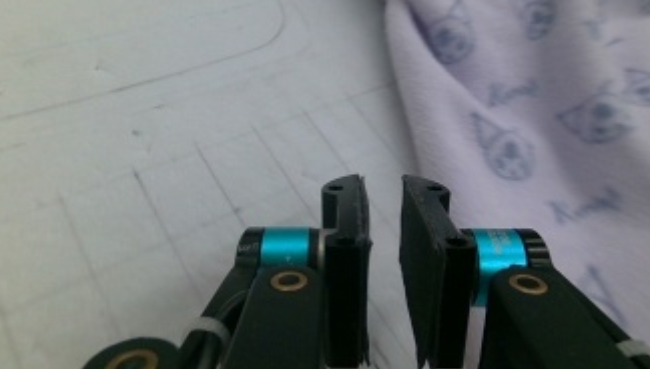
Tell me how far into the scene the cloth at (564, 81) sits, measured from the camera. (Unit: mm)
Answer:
171
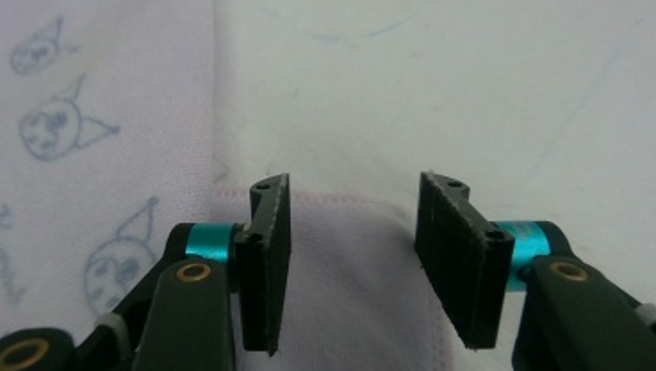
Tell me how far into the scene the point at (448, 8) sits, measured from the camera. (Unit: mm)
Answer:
159
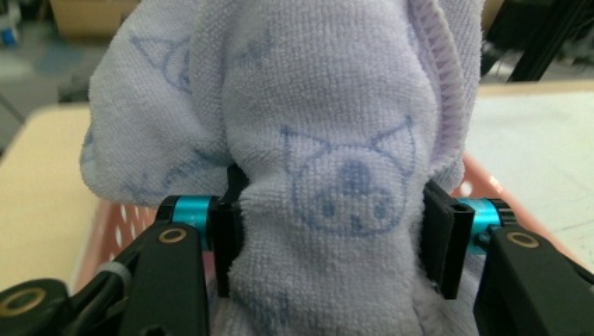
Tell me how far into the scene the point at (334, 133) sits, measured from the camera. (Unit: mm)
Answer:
74
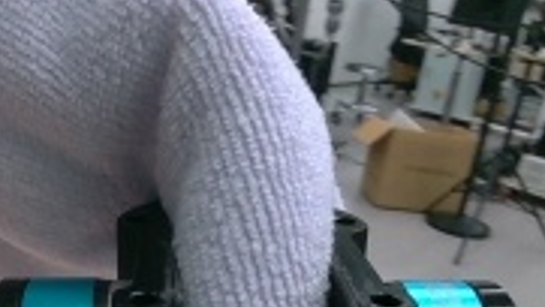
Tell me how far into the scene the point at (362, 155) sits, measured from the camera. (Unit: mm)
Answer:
3746
